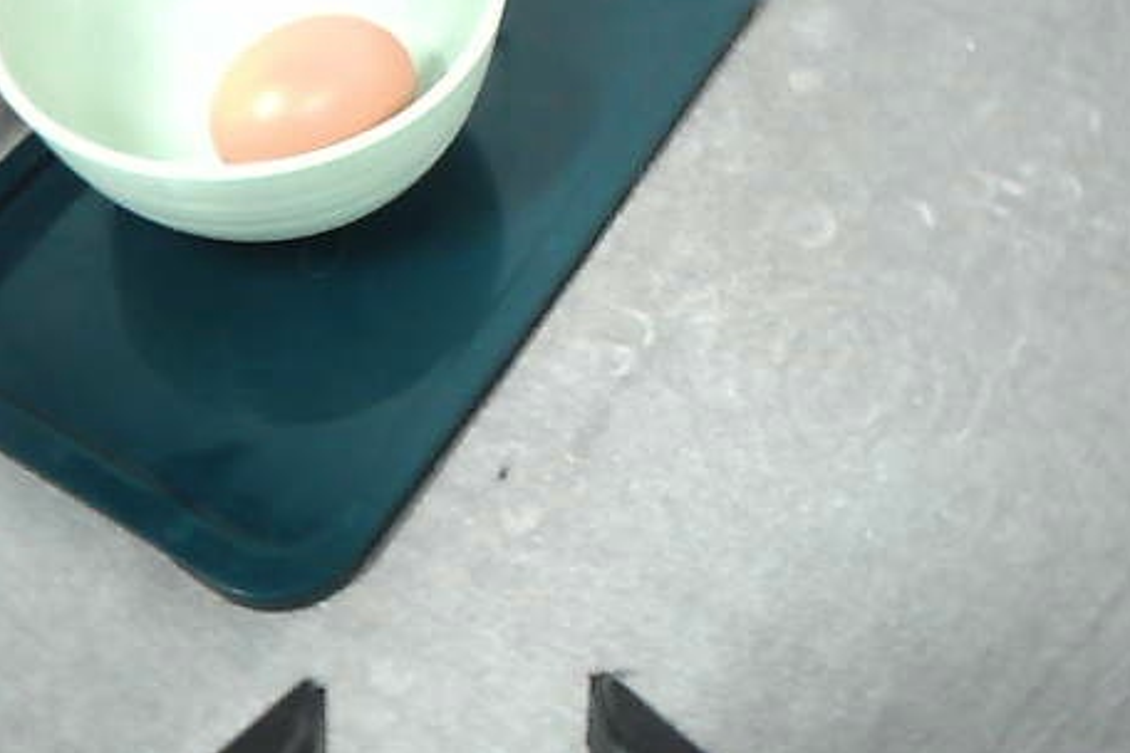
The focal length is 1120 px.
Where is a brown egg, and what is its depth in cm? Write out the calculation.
Pixel: (323, 78)
Edge pixels: (211, 117), (406, 52)
Size in the image = √((406 - 211)² + (117 - 52)²) = 206 px
Real size ≈ 5.5 cm
Depth = focal length · real size / size in the image = 1120 · 5.5 / 206 = 29.9 cm
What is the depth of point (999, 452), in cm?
28.4
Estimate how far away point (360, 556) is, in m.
0.27
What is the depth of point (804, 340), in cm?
30.1
